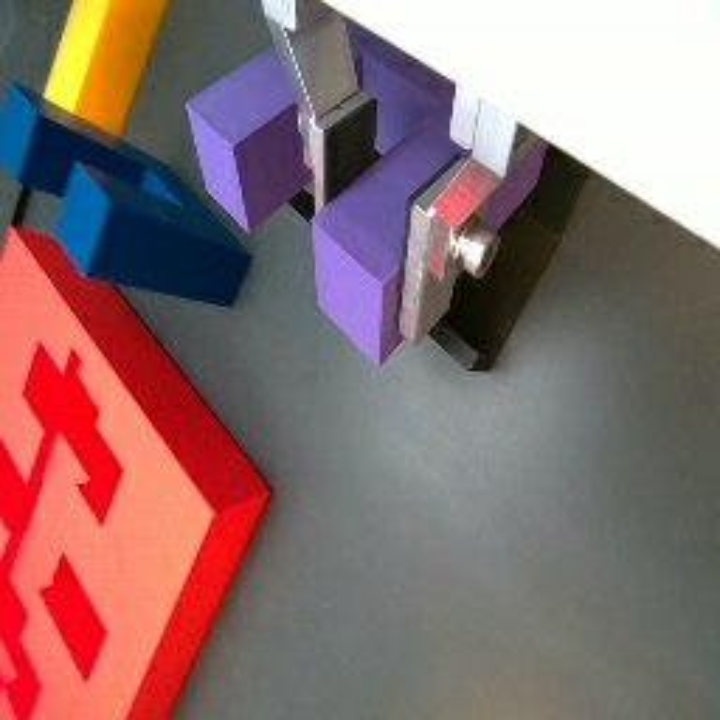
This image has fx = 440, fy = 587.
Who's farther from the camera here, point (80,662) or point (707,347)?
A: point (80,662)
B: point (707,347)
A
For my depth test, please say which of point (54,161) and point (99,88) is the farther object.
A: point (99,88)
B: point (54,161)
A
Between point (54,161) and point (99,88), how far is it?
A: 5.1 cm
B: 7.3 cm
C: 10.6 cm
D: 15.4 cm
C
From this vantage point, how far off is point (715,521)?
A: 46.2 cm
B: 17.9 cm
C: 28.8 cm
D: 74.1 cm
B
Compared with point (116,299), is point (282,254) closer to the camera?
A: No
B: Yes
B
